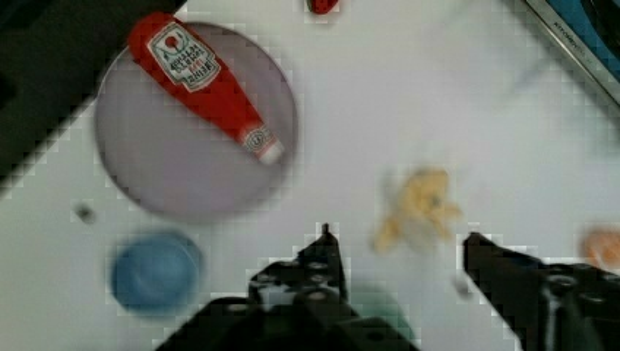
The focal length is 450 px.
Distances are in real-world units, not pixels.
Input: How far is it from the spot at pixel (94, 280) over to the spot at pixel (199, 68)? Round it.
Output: Just about 29 cm.
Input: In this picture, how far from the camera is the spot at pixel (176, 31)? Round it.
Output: Somewhere near 55 cm.
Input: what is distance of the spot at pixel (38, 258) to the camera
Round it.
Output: 56 cm.
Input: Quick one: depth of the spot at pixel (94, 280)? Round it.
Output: Its depth is about 56 cm.
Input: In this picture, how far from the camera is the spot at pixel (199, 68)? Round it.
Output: About 55 cm from the camera.
